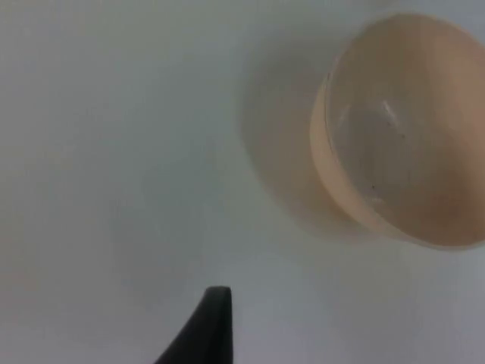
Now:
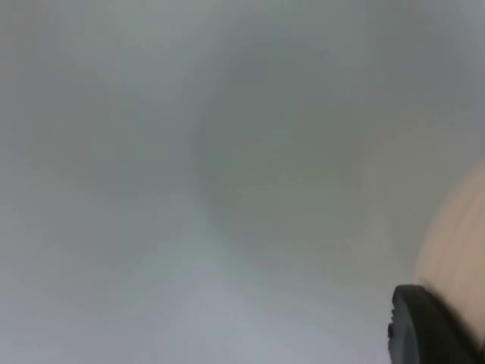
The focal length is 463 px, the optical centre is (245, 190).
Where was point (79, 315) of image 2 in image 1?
[110, 229]
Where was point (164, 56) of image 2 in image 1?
[131, 69]
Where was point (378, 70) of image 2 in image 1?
[257, 58]
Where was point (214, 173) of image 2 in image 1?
[175, 130]
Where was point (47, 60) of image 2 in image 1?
[66, 81]
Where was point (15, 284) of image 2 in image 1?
[67, 213]
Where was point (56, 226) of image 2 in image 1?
[86, 174]
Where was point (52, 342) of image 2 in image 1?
[96, 248]
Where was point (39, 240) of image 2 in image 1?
[78, 183]
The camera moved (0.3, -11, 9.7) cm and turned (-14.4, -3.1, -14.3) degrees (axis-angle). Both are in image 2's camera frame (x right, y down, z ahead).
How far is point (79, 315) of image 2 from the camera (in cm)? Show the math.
Same point in image 1: (110, 229)
Lens distortion: small
Without the rotation = (110, 229) rotated by (14.4, 3.1, 14.3) degrees = (143, 81)
Disparity in y = 81 - 315 = -234 px
Pixels from centre = 81 - 190 = -109 px
Depth = (focal length · move down - pixels from centre · move ahead) / disparity = (463 · (-11) - (-109) · 9.7) / (-234) = (-5093 - (-1057.3)) / (-234) = -4035.7 / (-234) = 17.2 cm
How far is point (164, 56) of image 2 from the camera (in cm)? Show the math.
Same point in image 1: (131, 69)
Lens distortion: small
Without the rotation = (131, 69) rotated by (14.4, 3.1, 14.3) degrees = (198, -89)
Disparity in y = -89 - 56 = -145 px
Pixels from centre = -89 - 190 = -279 px
Depth = (focal length · move down - pixels from centre · move ahead) / disparity = (463 · (-11) - (-279) · 9.7) / (-145) = (-5093 - (-2706.3)) / (-145) = -2386.7 / (-145) = 16.5 cm
